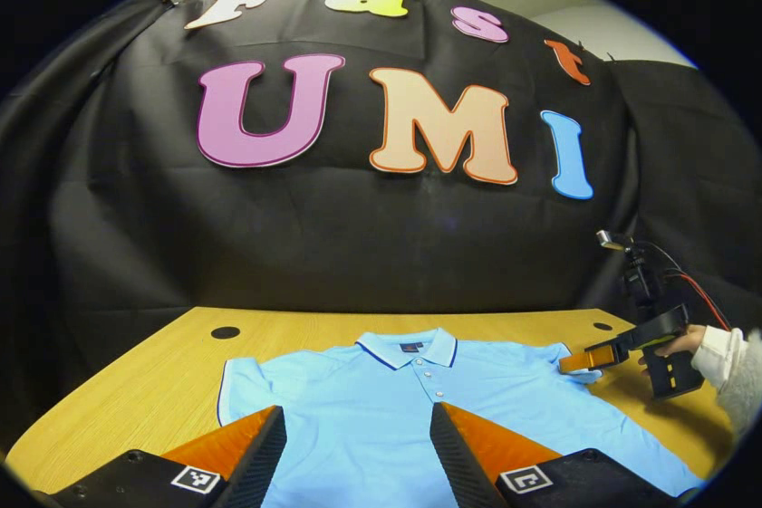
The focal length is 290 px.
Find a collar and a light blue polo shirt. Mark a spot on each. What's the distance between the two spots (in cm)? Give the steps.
Collar: at (381, 344), depth ~ 43.2 cm
Light blue polo shirt: at (360, 453), depth ~ 20.4 cm
Difference across the image ~ 6.5 cm
Depth difference = 43.2 - 20.4 = 22.8 cm
Straight-line distance = sqrt(difference across the image**2 + depth difference**2) = sqrt(6.5**2 + 22.8**2) = 23.7 cm
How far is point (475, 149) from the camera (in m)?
0.496
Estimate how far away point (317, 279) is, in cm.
56.5
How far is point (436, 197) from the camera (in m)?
0.527
